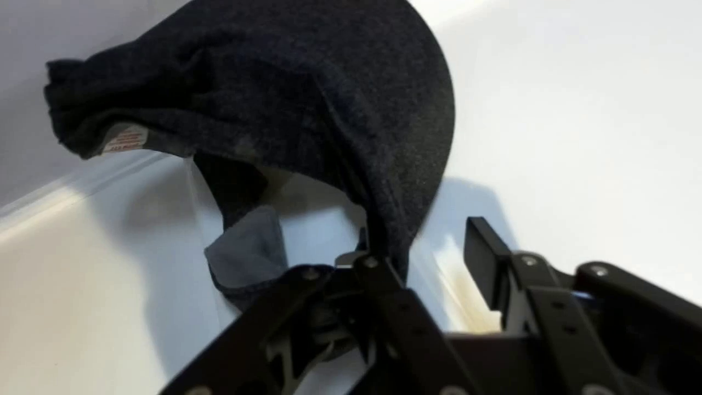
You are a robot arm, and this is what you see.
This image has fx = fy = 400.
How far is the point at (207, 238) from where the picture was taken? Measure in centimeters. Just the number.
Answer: 25.4
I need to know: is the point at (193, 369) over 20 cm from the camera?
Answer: No
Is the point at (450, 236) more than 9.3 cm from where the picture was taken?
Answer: Yes
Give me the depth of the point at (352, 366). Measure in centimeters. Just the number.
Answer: 20.8
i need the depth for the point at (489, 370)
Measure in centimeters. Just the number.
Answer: 8.5
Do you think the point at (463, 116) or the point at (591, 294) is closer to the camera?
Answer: point at (591, 294)
